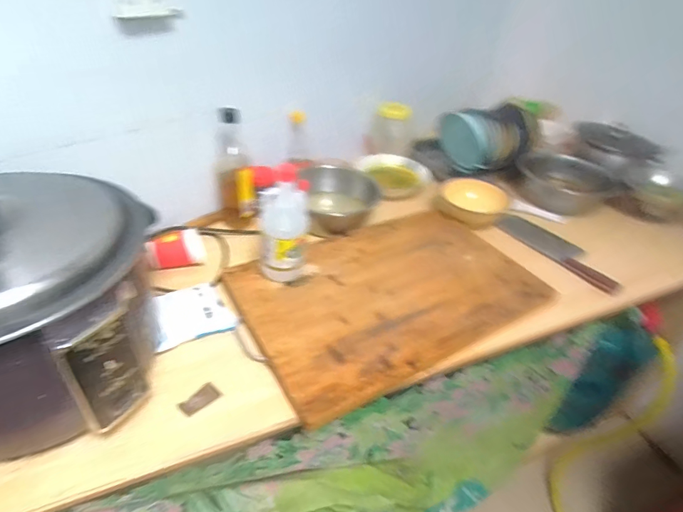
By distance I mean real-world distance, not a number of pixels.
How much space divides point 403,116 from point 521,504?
124.9cm

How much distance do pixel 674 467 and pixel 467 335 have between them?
1369 millimetres

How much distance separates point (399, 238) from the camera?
91.7 centimetres

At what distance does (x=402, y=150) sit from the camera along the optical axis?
1.26m

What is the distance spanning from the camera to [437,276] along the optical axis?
0.83m

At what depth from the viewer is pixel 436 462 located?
0.95 metres

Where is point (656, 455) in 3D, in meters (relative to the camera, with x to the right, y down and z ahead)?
(1.157, 0.735, 1.475)

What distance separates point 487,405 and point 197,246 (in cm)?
70.8

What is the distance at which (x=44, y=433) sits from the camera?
0.52 meters

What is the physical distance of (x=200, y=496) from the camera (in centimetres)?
65.4

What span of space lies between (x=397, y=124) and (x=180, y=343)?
89.2 centimetres

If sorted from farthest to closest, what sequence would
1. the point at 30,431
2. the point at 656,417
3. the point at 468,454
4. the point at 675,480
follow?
1. the point at 656,417
2. the point at 675,480
3. the point at 468,454
4. the point at 30,431

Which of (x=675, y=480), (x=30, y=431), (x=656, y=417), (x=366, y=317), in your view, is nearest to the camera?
(x=30, y=431)

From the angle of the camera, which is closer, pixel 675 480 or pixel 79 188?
pixel 79 188

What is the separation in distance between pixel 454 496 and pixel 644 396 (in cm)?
87.4

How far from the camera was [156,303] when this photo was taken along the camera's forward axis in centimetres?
67.9

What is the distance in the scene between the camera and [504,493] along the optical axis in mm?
1266

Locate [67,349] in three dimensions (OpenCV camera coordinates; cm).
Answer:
(-27.9, 9.5, 42.0)

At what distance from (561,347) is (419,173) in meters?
0.58

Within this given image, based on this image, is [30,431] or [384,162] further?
[384,162]

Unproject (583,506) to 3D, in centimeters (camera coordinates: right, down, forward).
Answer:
(75.6, 78.2, 125.9)

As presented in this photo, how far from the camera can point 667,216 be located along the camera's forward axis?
105.3cm

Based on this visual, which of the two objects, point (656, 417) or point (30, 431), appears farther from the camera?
point (656, 417)
